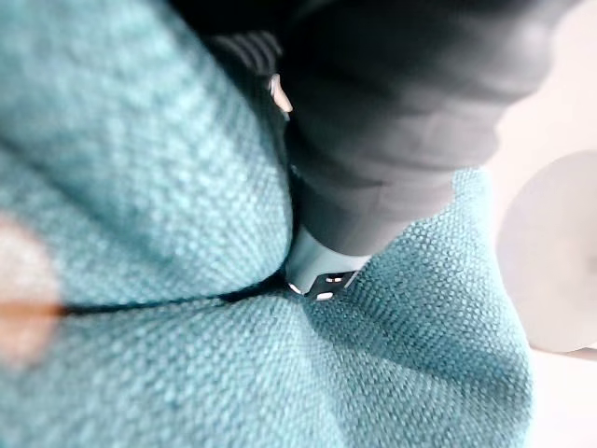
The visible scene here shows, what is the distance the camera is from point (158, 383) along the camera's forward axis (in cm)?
6.2

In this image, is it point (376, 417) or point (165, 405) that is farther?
point (376, 417)

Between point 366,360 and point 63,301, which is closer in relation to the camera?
point 63,301

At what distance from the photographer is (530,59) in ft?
0.149

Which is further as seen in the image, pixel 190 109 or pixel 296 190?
pixel 296 190

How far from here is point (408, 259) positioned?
9.1cm

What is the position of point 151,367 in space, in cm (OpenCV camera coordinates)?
(-3.4, 3.0, 6.2)

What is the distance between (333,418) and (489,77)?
0.098m

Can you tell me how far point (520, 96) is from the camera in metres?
0.053

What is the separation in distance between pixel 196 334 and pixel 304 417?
41 mm

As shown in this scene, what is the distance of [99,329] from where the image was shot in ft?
0.204

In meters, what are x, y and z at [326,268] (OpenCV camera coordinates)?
(0.007, 0.012, 0.087)

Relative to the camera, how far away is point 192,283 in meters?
0.071

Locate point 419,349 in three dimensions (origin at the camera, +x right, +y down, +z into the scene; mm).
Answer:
(37, 39, 92)

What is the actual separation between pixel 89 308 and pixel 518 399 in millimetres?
122

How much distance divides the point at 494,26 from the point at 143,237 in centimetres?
7.3

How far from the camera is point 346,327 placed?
9.7 centimetres

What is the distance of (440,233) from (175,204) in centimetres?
7.8

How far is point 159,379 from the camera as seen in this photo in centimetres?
6.2

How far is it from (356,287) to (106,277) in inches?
2.84

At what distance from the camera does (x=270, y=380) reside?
7.7cm
